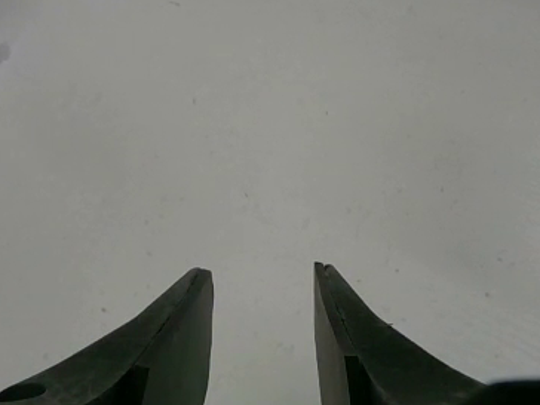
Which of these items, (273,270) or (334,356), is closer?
(334,356)

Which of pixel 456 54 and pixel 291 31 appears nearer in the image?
pixel 456 54

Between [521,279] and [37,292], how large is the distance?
315mm

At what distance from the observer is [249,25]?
37.7cm

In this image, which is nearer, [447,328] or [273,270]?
[447,328]

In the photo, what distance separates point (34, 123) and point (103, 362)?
0.409m

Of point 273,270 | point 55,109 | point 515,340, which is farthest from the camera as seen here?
point 55,109

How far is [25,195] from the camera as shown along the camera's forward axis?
0.441 m

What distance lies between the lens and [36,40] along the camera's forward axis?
18.83 inches

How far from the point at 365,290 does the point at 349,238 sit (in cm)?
2.9

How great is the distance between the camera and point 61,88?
45.0 centimetres

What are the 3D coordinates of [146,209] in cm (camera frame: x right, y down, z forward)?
(-8.0, 0.5, 38.3)

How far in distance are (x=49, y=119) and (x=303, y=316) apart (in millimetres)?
260

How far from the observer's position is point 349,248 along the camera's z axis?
310 millimetres

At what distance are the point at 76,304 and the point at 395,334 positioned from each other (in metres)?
0.334

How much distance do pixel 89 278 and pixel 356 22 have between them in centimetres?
23.6

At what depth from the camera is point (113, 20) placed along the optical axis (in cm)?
43.9

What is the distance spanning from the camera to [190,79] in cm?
39.0

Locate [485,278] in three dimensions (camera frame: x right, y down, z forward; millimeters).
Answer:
(102, 36, 275)

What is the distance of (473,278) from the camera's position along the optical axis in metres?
0.277

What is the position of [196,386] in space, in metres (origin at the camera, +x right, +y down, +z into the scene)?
(-0.015, 0.038, 0.121)

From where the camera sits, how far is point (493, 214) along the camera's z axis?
280 millimetres

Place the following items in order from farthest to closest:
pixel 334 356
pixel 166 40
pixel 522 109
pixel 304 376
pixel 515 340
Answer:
pixel 166 40 > pixel 304 376 > pixel 522 109 > pixel 515 340 > pixel 334 356
